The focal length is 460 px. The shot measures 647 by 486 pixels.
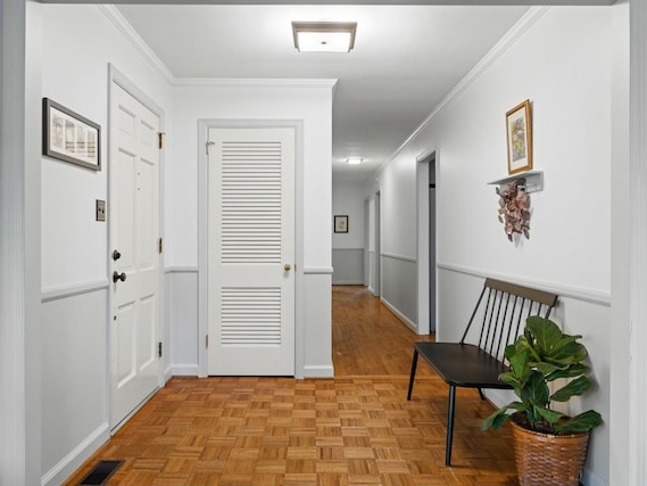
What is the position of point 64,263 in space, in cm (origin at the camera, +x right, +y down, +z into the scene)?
(-117, 9, 206)

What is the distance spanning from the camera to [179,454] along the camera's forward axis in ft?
7.74

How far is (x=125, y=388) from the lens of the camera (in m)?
2.74

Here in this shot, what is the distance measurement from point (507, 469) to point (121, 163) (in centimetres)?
267

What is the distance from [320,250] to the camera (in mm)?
3644

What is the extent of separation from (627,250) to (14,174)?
6.53ft

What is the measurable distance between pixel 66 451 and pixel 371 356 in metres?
2.82

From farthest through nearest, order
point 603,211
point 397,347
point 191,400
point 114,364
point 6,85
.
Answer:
point 397,347, point 191,400, point 114,364, point 603,211, point 6,85

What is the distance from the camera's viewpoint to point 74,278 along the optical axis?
2.15 metres

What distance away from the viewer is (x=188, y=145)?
11.9 ft

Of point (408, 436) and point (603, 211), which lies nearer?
point (603, 211)

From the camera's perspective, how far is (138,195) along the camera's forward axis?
297 cm

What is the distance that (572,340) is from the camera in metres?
1.94

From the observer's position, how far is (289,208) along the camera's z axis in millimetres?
3640

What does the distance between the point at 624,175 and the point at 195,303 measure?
9.92 ft

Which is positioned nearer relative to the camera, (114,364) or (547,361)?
(547,361)

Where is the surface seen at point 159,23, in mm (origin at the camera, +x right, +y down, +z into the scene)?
(-942, -1262, 2616)

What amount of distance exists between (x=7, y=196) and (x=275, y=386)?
2431mm

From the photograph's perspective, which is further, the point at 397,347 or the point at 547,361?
the point at 397,347

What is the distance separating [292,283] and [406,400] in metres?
1.22

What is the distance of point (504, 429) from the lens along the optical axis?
8.89 ft

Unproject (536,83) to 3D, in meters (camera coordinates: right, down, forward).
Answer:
(1.16, -0.87, 2.49)

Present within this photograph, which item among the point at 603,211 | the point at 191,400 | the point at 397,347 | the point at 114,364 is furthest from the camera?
the point at 397,347
